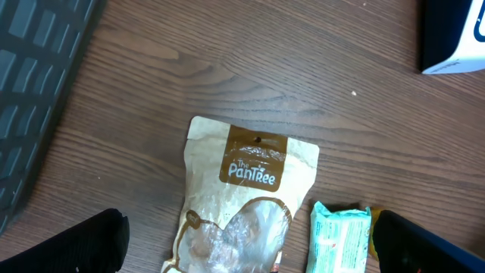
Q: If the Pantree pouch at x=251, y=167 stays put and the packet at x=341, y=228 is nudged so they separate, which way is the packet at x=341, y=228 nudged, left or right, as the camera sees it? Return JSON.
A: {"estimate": "right"}
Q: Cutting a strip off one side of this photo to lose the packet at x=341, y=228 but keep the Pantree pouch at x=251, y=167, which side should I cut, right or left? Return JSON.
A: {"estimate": "right"}
